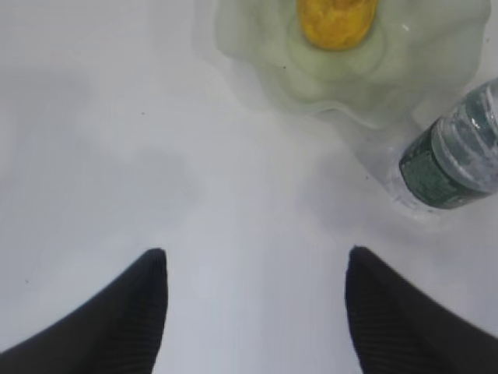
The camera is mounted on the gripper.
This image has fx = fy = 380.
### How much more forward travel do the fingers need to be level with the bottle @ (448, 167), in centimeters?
11.8 centimeters

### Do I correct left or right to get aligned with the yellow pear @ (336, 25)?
Right

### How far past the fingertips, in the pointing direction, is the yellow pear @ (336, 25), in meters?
0.229 meters

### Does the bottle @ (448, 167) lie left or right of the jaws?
Right

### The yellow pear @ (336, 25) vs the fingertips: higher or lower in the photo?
Higher

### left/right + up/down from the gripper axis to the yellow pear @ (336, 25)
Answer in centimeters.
Right by 6.6 centimeters and up by 7.4 centimeters

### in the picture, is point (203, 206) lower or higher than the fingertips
Higher

